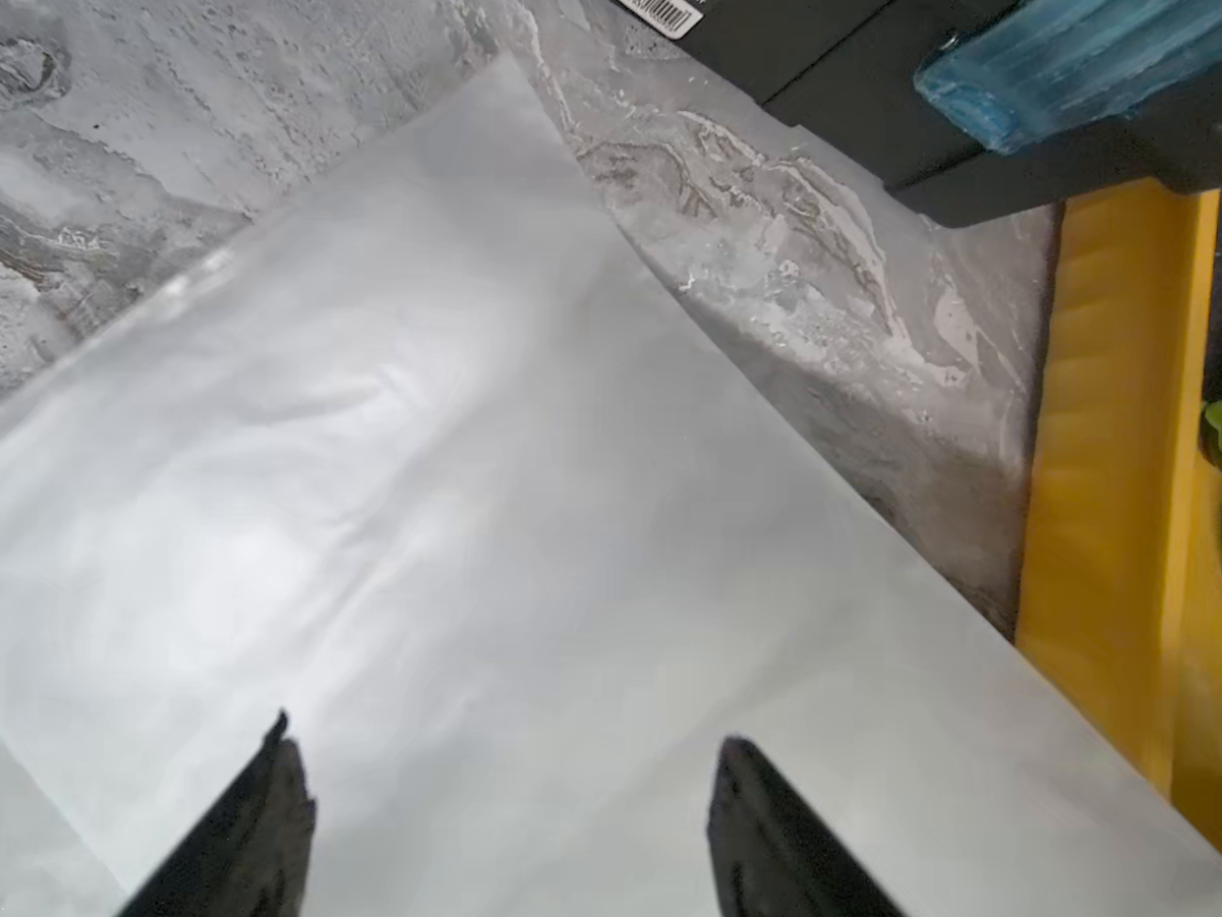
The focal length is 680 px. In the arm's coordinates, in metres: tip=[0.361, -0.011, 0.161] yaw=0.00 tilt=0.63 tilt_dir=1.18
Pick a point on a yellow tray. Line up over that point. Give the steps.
Yellow tray: pixel (1141, 294)
Spot straight below the gripper: (401, 603)
Gap right in the image ≈ 0.279 m
Gap up in the image ≈ 0.103 m
Image right, in the arm's axes = (cos(yaw), sin(yaw)) = (cos(0.00), sin(0.00)) = (1.000, 0.000)
Image up, in the arm's axes = (-sin(yaw), cos(yaw)) = (0.000, 1.000)
Move = gap right × image right + gap up × image up = 0.279 × (1.000, 0.000) + 0.103 × (0.000, 1.000) = (0.279, 0.103) m
Goal = tip + move = (0.361, -0.011) + (0.279, 0.103) = (0.640, 0.092) m
Length of the move = √(0.279² + 0.103²) = 0.297 m
Lined up before moving (within 0.02 m)? 0.297 ≥ 0.02, so no
